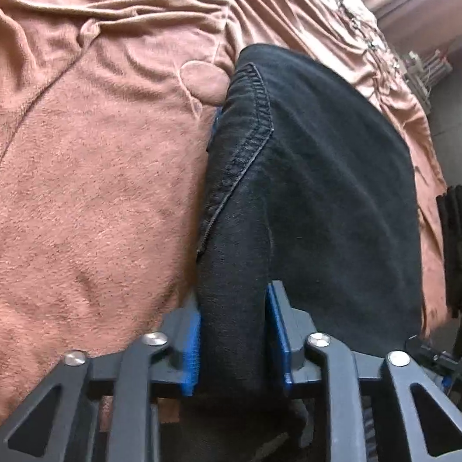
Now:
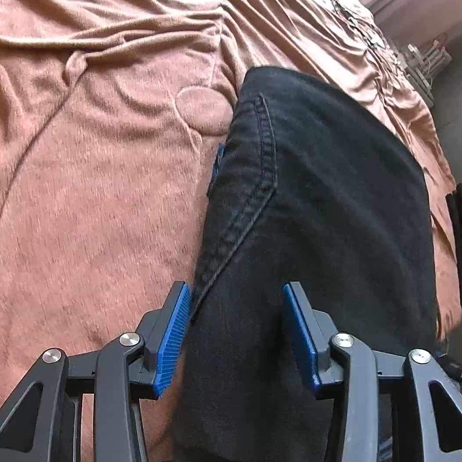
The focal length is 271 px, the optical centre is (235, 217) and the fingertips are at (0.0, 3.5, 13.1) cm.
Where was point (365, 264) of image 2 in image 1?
[350, 221]
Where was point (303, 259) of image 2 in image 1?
[292, 206]
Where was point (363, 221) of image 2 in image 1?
[348, 181]
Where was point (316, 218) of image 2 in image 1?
[305, 170]
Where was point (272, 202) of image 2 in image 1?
[266, 150]
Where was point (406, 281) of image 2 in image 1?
[390, 248]
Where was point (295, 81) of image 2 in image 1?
[286, 55]
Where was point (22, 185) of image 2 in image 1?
[29, 129]
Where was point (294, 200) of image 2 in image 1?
[286, 151]
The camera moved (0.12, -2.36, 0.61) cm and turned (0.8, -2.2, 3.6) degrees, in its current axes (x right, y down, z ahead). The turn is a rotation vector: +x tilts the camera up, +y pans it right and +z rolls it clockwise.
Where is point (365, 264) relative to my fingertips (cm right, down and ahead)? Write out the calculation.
In image 1: (350, 221)
Lens distortion: too large to triangulate
Estimated depth ≈ 15.3 cm
Right of the camera ≈ 8.1 cm
Down from the camera ≈ 2.9 cm
From the fingertips = (right, down, depth) − fingertips = (8.1, 2.9, 15.3) − (0.0, 3.5, 13.1) = (8.1, -0.6, 2.2) cm
Between the fingers? no
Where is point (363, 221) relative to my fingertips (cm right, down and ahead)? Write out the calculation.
In image 1: (348, 181)
Lens distortion: too large to triangulate
Estimated depth ≈ 16.2 cm
Right of the camera ≈ 8.4 cm
Down from the camera ≈ 0.3 cm
From the fingertips = (right, down, depth) − fingertips = (8.4, 0.3, 16.2) − (0.0, 3.5, 13.1) = (8.4, -3.2, 3.1) cm
Between the fingers? no
